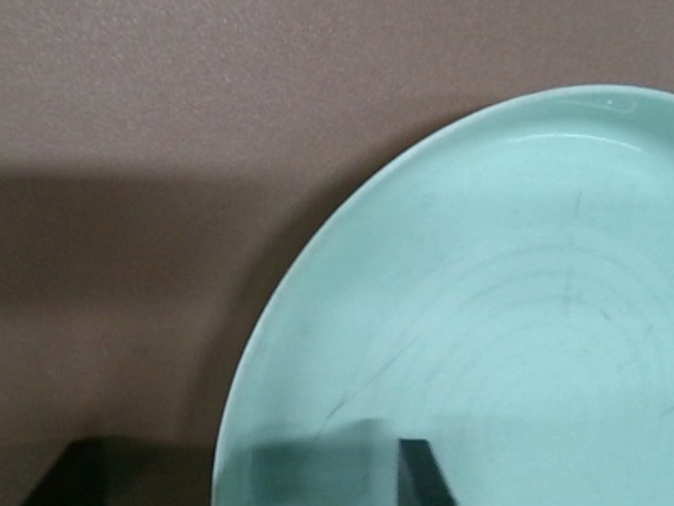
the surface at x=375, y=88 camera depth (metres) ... 0.15
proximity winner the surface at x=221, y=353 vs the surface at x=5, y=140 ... surface at x=5, y=140
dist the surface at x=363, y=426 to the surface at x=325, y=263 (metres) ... 0.04
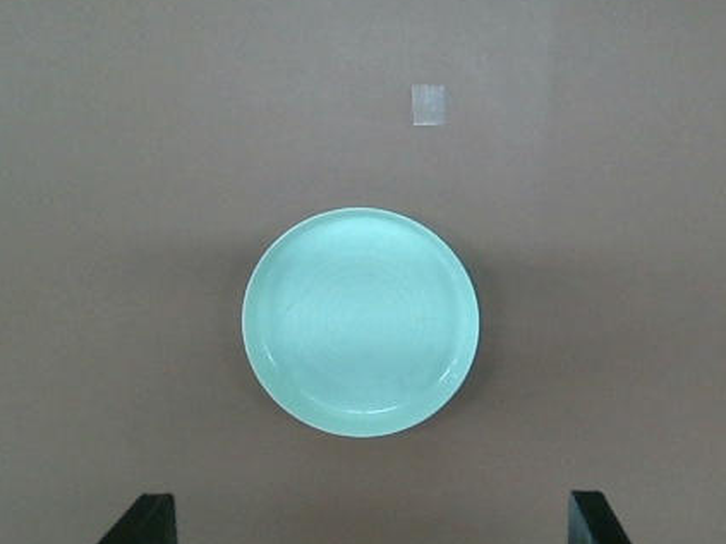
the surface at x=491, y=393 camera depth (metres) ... 0.54
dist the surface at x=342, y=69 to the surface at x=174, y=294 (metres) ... 0.22
